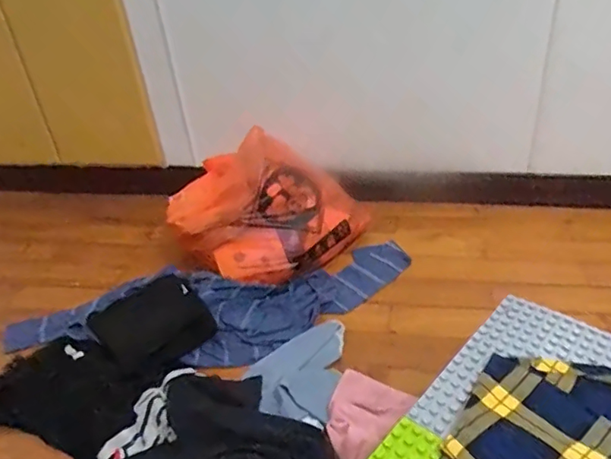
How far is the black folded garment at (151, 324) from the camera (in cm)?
117.4
